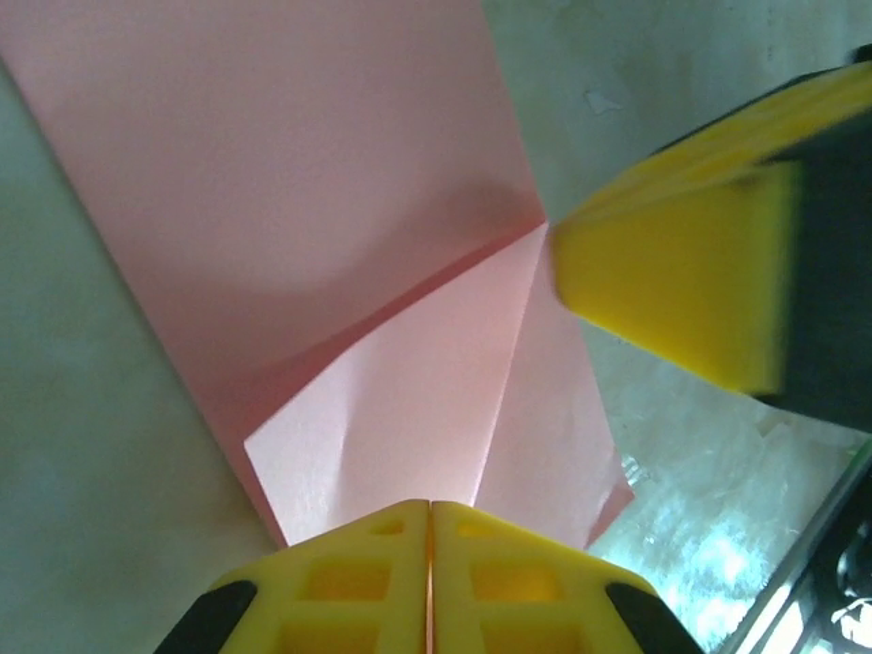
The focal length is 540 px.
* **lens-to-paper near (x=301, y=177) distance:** 4.2 inches
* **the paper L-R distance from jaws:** 1.0 inches to the left
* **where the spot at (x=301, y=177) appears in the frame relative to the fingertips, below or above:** above
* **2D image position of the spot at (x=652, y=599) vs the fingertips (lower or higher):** lower
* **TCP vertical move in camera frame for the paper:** up
